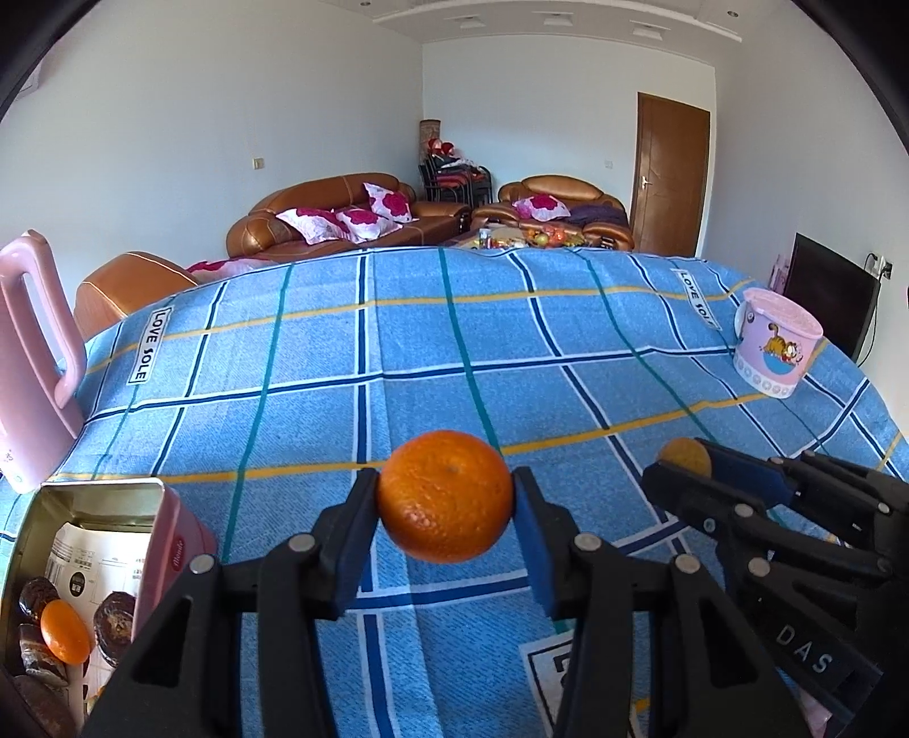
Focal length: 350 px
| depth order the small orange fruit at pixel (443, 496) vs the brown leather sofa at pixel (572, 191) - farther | brown leather sofa |
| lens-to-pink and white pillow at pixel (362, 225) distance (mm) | 2173 |
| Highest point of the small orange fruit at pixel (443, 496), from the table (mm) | 68 |
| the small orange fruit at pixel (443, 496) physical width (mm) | 43 |
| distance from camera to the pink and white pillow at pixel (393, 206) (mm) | 2641 |
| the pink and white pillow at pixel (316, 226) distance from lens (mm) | 1888 |
